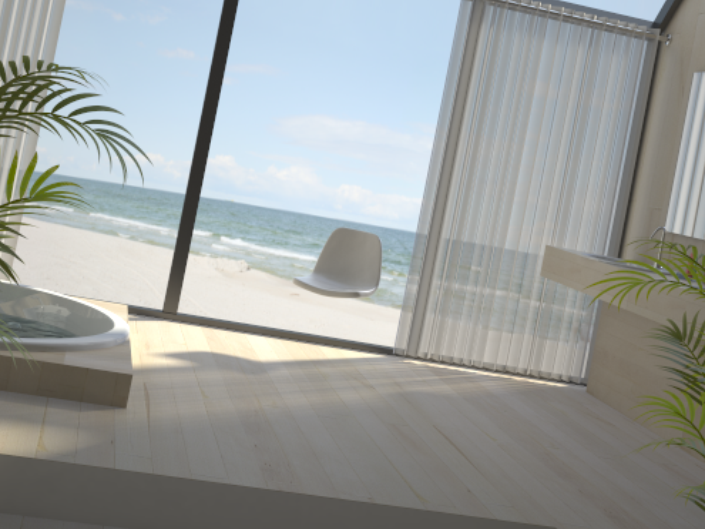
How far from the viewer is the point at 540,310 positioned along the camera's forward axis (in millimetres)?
7194

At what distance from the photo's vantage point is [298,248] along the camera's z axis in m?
17.3

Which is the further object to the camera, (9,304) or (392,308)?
(392,308)

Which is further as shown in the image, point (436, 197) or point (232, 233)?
point (232, 233)

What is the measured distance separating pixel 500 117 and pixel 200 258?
10582 millimetres

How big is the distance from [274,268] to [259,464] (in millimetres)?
13040

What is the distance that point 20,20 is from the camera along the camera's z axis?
6.43 meters

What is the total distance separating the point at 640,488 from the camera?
5.02 meters

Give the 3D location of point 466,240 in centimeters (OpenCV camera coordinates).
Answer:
(64, -14, 706)

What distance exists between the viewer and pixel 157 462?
13.4 ft

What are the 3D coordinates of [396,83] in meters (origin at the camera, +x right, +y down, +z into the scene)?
(0.60, -2.47, 17.11)

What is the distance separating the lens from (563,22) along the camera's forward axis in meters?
7.00

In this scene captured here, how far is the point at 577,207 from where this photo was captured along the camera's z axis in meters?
7.14

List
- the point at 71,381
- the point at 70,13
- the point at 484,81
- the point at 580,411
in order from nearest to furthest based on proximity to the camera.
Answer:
the point at 71,381 → the point at 580,411 → the point at 484,81 → the point at 70,13

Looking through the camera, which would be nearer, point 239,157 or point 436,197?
point 436,197

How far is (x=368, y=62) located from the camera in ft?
56.1

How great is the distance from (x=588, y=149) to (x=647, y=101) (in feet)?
1.60

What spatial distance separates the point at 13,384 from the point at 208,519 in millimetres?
1062

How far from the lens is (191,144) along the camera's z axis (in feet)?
55.7

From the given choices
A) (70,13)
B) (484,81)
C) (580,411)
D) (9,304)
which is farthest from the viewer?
(70,13)

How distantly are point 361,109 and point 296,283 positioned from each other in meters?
11.0

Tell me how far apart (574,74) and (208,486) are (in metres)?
3.95

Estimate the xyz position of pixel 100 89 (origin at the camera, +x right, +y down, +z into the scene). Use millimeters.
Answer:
(-3329, -2315, 16606)
